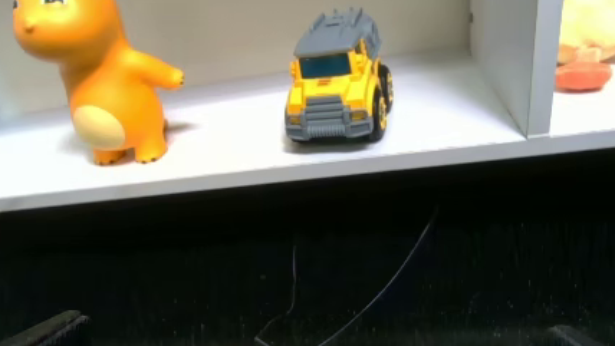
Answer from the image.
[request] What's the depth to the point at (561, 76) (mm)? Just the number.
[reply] 319
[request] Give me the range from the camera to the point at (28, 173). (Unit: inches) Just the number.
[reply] 14.7
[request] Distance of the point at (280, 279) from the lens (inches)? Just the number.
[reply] 13.5
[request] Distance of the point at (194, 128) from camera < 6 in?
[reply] no
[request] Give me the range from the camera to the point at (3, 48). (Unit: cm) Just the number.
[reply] 49.3
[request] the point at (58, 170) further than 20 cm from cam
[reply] yes
